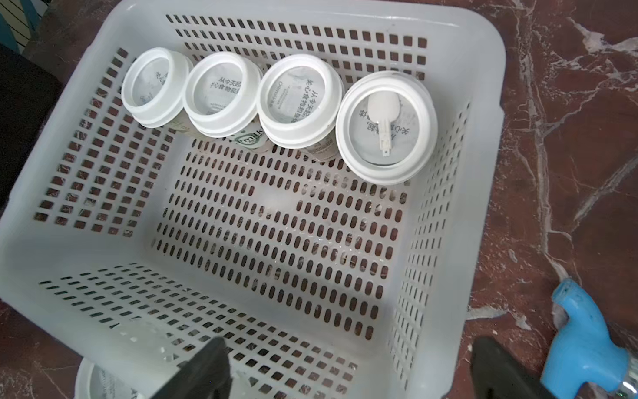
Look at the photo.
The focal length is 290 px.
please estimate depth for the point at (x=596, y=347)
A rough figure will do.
18 centimeters from the camera.
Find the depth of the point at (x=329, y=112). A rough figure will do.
I'd estimate 22 centimeters.
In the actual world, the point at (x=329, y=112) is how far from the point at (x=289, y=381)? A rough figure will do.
My estimate is 18 centimeters.
